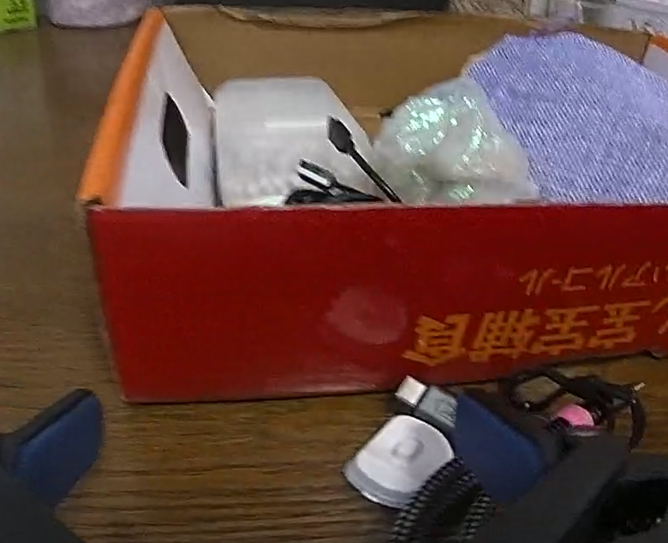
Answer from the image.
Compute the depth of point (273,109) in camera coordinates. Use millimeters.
About 280 millimeters
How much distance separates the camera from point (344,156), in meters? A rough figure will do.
About 0.26 meters
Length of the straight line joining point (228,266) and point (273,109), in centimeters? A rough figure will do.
About 14 centimeters
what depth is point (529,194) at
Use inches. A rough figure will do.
About 10 inches
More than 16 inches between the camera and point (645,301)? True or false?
False
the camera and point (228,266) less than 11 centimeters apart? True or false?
False
